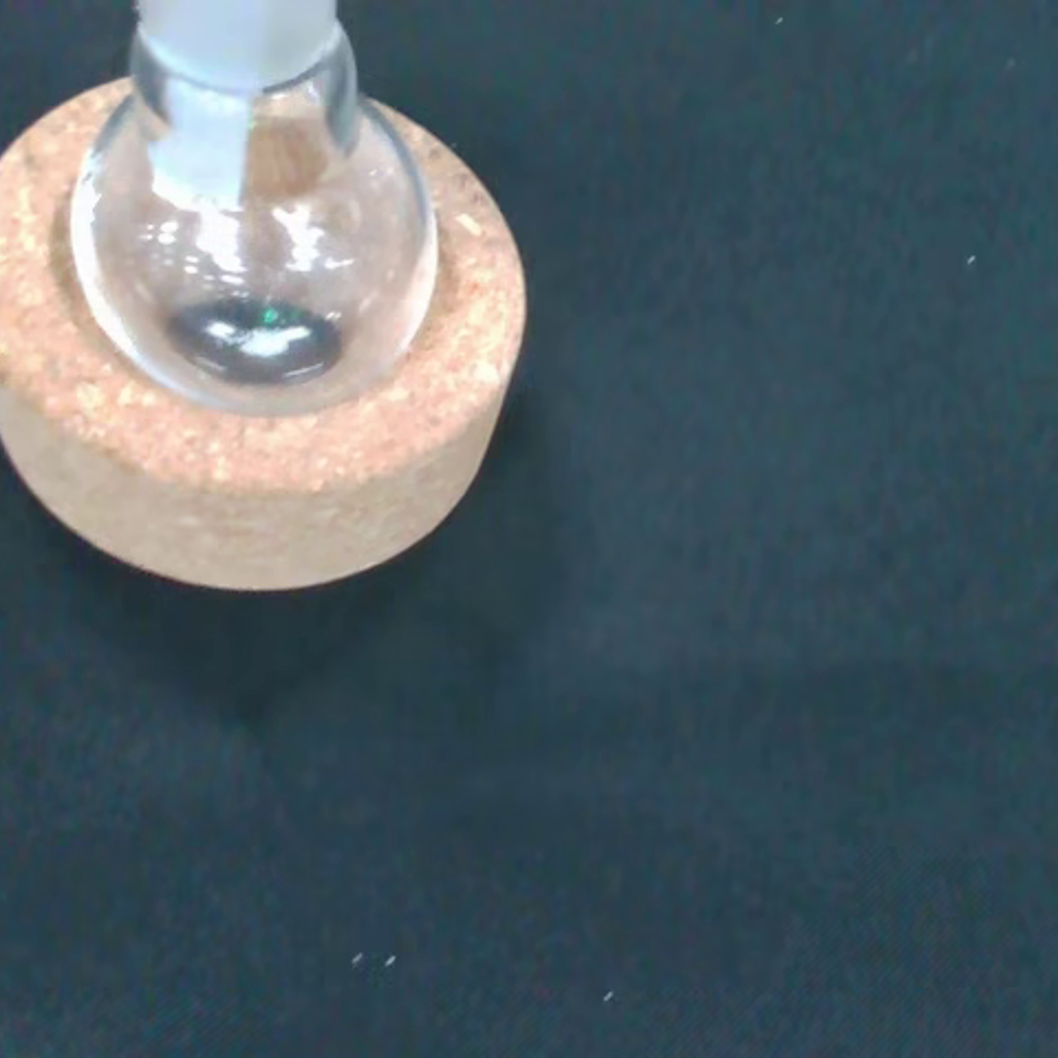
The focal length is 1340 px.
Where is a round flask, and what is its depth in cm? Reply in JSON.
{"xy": [254, 230], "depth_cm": 17.5}
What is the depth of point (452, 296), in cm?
19.6
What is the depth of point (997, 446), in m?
0.24
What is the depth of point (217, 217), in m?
0.17
